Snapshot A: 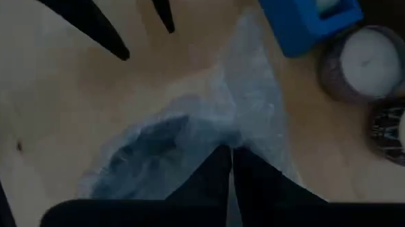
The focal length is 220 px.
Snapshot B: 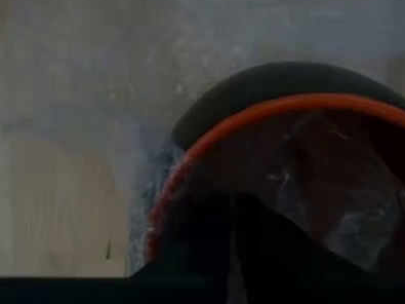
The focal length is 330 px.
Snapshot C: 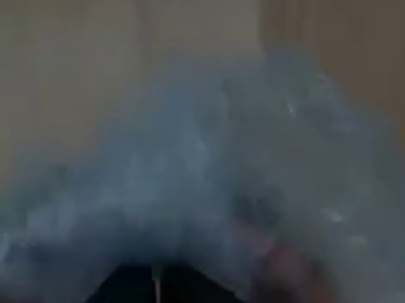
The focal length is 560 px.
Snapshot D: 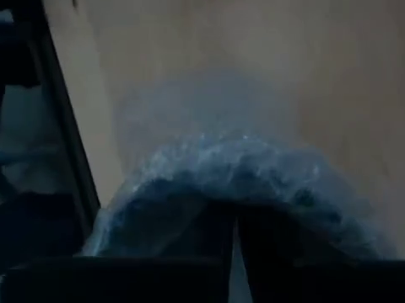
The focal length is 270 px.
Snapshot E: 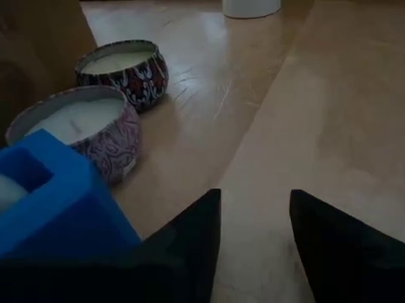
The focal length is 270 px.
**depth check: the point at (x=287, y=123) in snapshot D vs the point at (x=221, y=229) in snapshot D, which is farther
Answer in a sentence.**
Out of the point at (x=287, y=123) in snapshot D and the point at (x=221, y=229) in snapshot D, the one further from the camera is the point at (x=287, y=123) in snapshot D.

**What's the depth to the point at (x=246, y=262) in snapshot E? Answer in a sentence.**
The camera sees the point at (x=246, y=262) in snapshot E at a depth of 109 millimeters.

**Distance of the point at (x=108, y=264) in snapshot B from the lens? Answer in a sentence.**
From where the picture was taken, the point at (x=108, y=264) in snapshot B is about 199 millimeters away.

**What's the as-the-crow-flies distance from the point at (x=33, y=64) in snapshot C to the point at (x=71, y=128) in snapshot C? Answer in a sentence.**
From the point at (x=33, y=64) in snapshot C to the point at (x=71, y=128) in snapshot C it is 26 millimeters.

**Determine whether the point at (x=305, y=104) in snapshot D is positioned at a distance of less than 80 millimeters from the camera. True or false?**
false

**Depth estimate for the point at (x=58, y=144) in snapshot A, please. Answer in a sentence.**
The camera is separated from the point at (x=58, y=144) in snapshot A by 194 millimeters.

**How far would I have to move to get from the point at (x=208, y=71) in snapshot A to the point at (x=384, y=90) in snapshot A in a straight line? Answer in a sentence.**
The direct distance between the point at (x=208, y=71) in snapshot A and the point at (x=384, y=90) in snapshot A works out to 145 millimeters.

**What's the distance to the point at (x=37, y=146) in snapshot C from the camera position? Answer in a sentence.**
The point at (x=37, y=146) in snapshot C is at a depth of 193 millimeters.

